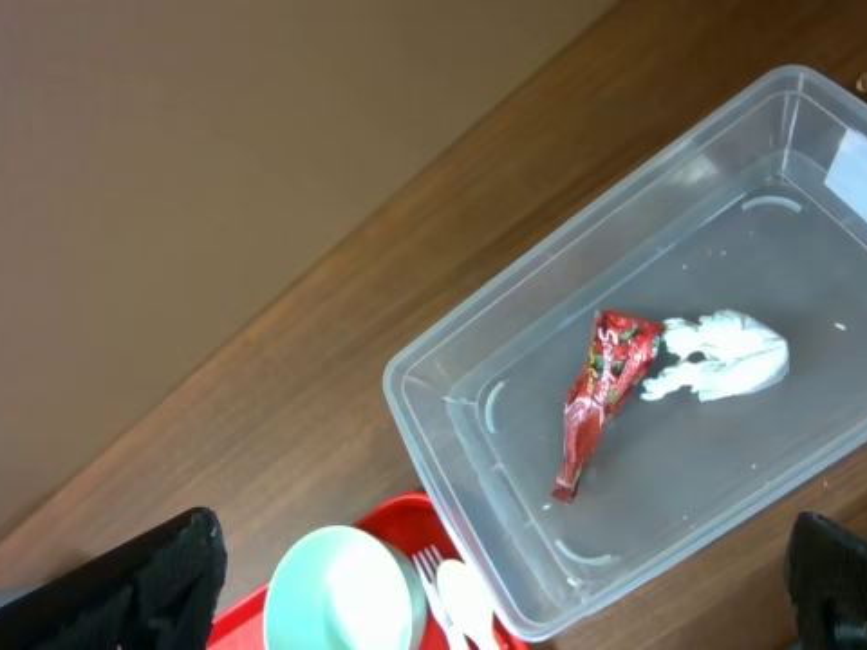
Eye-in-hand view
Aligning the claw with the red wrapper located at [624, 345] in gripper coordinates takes 8.0 centimetres right and 10.9 centimetres down.
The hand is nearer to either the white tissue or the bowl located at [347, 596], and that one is the white tissue.
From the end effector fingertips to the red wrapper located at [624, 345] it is 31.8 centimetres.
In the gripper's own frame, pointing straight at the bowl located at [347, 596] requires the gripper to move down.
